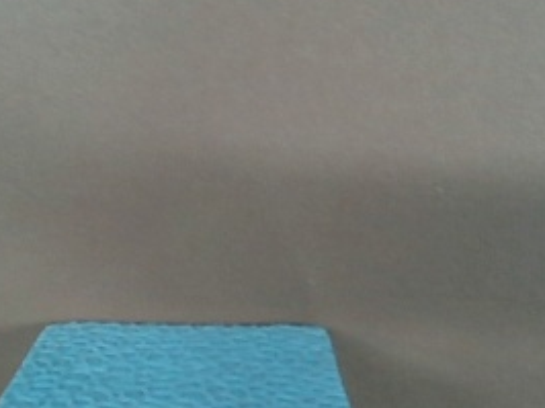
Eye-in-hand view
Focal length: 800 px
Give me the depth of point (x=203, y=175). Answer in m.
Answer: 0.161 m.
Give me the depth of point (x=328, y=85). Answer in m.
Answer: 0.159 m.
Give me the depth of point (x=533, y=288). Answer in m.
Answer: 0.169 m.
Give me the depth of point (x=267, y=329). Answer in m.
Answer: 0.167 m.
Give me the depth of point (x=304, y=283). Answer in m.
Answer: 0.166 m.
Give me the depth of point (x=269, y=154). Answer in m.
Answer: 0.161 m.
